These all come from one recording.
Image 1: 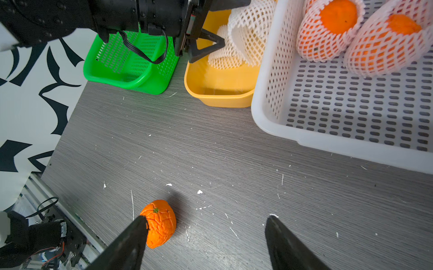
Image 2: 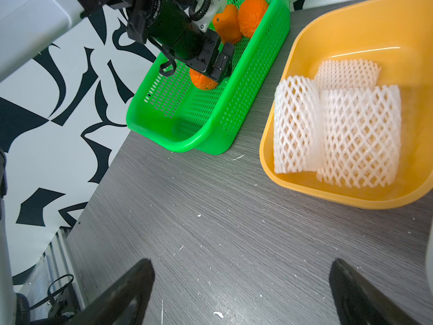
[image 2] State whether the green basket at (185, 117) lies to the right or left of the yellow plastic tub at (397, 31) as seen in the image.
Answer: left
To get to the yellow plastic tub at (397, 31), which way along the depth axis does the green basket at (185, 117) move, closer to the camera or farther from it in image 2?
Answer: closer
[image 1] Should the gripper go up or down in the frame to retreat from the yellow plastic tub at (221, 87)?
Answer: down
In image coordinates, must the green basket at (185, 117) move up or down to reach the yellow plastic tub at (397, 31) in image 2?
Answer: up
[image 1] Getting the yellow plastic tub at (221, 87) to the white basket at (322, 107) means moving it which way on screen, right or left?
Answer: right
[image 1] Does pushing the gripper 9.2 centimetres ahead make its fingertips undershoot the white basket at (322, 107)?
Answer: Yes.
